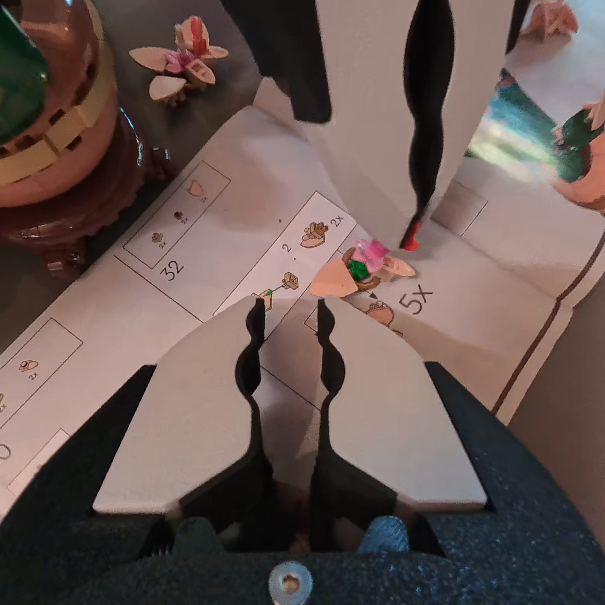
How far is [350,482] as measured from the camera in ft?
0.22

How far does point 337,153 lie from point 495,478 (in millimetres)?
82

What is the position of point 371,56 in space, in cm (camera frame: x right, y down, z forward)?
(1.5, -5.6, 9.0)

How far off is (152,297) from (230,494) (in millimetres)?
108

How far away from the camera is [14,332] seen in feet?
0.48

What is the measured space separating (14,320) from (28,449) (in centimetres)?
5.2

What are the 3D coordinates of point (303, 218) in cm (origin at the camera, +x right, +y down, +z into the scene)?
(0.0, -3.8, 17.3)

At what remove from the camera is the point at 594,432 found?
0.486ft

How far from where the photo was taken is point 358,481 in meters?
0.07

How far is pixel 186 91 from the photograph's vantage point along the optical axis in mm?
193

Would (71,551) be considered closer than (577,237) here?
Yes

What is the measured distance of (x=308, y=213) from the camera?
0.17 meters

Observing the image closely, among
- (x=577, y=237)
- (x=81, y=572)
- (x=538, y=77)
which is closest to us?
(x=81, y=572)

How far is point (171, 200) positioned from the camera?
17.1cm

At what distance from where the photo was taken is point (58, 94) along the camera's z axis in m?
0.10

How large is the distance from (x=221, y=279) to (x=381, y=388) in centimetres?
9.6

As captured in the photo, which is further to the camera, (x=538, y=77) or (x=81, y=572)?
(x=538, y=77)

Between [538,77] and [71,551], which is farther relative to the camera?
[538,77]

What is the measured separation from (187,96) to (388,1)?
0.445 ft

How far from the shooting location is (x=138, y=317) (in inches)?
5.99

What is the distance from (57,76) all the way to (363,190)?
89 millimetres

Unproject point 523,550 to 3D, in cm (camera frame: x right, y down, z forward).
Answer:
(3.3, 3.8, 5.5)

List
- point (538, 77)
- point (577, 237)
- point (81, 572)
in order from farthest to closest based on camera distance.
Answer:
point (538, 77)
point (577, 237)
point (81, 572)
